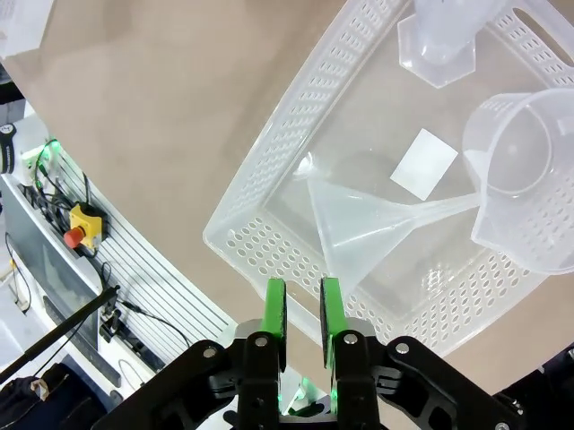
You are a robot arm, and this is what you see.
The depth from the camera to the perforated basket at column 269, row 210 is 322 mm.
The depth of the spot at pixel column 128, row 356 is 796 mm.
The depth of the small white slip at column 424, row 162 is 250 mm.
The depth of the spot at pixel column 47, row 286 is 873 mm.
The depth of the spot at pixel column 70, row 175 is 674 mm.
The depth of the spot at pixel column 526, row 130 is 205 mm.
